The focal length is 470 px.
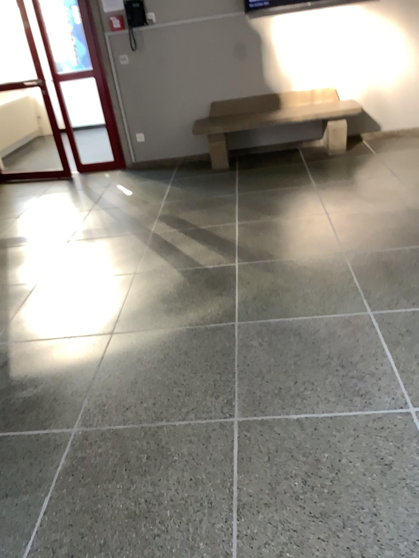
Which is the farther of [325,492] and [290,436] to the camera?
[290,436]

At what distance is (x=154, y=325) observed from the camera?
2.59 meters

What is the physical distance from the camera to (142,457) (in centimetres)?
181

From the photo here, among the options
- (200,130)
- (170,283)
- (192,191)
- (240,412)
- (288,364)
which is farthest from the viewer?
(200,130)

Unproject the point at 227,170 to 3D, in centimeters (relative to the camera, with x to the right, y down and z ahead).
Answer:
(17, -113, 493)

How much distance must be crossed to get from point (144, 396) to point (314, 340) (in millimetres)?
857

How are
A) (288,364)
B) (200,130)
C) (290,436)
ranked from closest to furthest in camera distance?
(290,436) < (288,364) < (200,130)

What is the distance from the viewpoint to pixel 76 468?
181cm

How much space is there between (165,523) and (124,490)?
0.22 metres

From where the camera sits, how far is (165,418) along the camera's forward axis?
1975 millimetres

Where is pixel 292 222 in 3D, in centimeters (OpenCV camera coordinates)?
(62, -41, 354)

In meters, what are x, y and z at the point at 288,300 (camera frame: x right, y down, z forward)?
(0.43, 0.13, 2.62)

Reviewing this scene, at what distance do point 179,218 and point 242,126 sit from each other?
1413 millimetres

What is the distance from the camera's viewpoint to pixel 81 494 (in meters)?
1.71

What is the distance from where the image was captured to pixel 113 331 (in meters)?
2.59

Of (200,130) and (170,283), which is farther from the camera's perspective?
(200,130)

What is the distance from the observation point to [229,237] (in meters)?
3.47

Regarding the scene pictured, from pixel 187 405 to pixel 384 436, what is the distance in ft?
2.60

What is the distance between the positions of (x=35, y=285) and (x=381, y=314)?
223 cm

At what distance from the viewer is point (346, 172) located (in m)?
4.36

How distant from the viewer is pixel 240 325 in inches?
97.9

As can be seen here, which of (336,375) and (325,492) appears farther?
(336,375)

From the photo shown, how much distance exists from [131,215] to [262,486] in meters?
2.95
